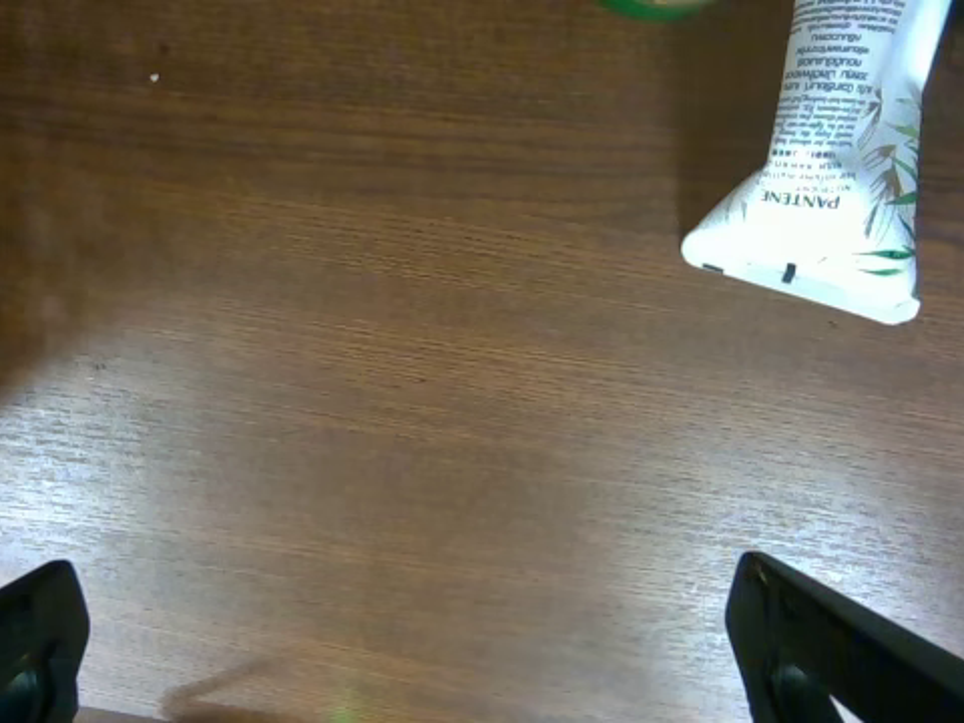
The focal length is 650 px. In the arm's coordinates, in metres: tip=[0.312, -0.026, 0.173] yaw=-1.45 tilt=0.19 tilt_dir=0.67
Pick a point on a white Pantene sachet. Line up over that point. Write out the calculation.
White Pantene sachet: at (808, 231)
Spot straight below the gripper: (453, 316)
Gap right in the picture ≈ 0.113 m
Gap up in the picture ≈ 0.042 m
Picture right, in the arm's axes = (cos(yaw), sin(yaw)) = (cos(-1.45), sin(-1.45)) = (0.121, -0.993)
Picture up, in the arm's axes = (-sin(yaw), cos(yaw)) = (0.993, 0.121)
Move = gap right * picture right + gap up * picture up = 0.113 * (0.121, -0.993) + 0.042 * (0.993, 0.121) = (0.055, -0.107) m
Goal = tip + move = (0.312, -0.026) + (0.055, -0.107) = (0.367, -0.133) m
Distance to move = sqrt(0.055^2 + (-0.107)^2) = 0.120 m
Lined up already (within 0.02 m)? 0.120 >= 0.02, so no
